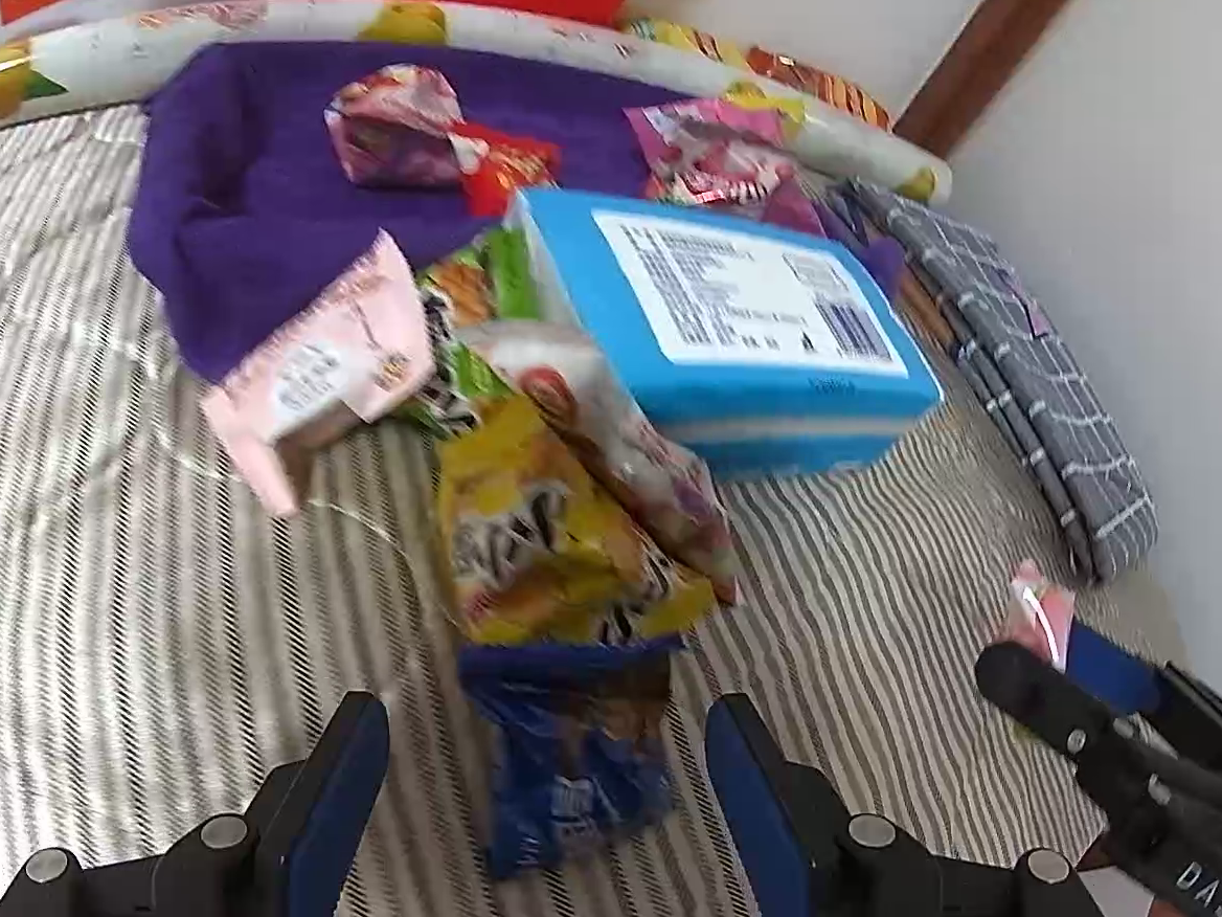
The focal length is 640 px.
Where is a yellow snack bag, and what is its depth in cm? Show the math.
Pixel: (543, 553)
Opposite edges: (466, 634), (608, 495)
Span in pixels = sqrt((608 - 466)^2 + (634 - 495)^2) = 199 px
Actual span ≈ 4.5 cm
Depth = focal length * actual span / span in pixels = 640 * 4.5 / 199 = 14.5 cm
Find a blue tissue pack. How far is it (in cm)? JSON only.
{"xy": [752, 340], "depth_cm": 17.7}
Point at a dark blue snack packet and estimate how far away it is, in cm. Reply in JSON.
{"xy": [578, 713], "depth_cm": 13.5}
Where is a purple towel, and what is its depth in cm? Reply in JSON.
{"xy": [229, 250], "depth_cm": 16.5}
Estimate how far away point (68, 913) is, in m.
0.052
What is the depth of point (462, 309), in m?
0.155
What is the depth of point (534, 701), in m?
0.130
